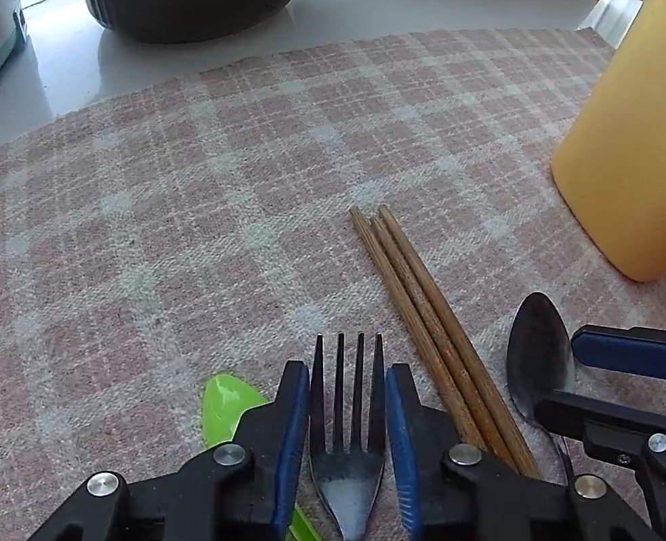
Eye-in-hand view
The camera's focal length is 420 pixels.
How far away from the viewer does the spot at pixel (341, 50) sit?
Looks like 8.9in.
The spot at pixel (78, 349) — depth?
Roughly 4.9in.
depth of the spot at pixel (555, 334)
About 5.5in.
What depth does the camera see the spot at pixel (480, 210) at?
The spot at pixel (480, 210) sits about 7.1in away.
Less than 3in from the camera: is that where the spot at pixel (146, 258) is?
nope
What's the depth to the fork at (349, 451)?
4.8in from the camera.
